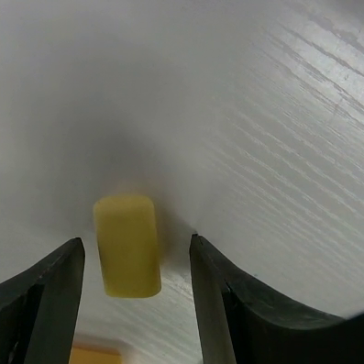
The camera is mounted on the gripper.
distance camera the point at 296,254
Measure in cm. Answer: 14.9 cm
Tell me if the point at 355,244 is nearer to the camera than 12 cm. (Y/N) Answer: N
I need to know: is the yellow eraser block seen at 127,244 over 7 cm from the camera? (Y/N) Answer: Y
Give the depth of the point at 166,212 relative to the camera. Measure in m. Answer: 0.148 m
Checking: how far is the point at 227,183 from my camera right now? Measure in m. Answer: 0.144 m
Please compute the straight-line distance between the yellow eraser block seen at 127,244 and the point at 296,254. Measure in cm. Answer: 6.8 cm
